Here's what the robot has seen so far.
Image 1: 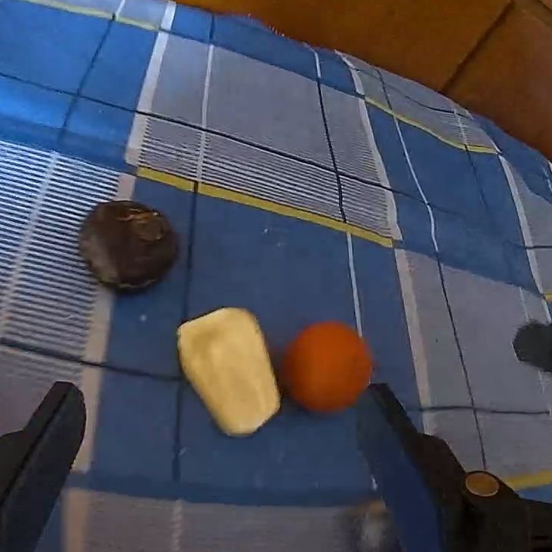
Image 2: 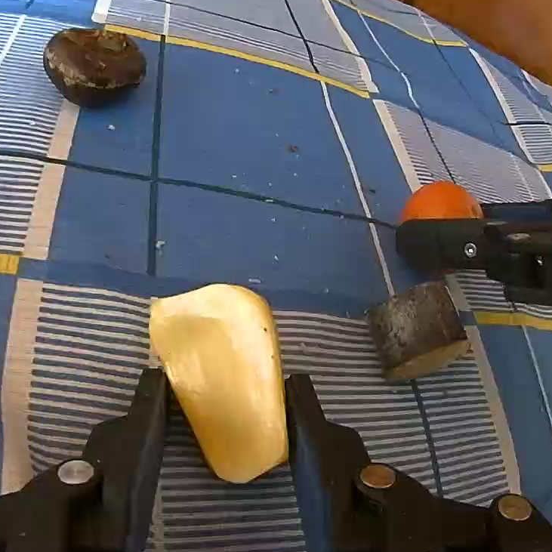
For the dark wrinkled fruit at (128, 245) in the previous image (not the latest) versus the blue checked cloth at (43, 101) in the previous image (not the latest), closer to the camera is the dark wrinkled fruit.
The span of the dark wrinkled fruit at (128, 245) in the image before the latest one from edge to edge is 1.6 in.
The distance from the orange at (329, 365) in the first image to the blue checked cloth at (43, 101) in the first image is 8.1 in.
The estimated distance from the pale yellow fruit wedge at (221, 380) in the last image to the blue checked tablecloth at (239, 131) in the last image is 5.2 in.
